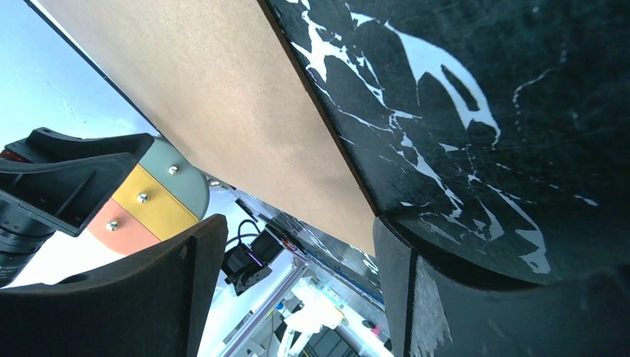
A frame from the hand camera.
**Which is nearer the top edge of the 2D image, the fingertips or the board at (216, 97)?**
the board at (216, 97)

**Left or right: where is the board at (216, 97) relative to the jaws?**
left

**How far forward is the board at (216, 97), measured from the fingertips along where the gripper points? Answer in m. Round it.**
0.07 m

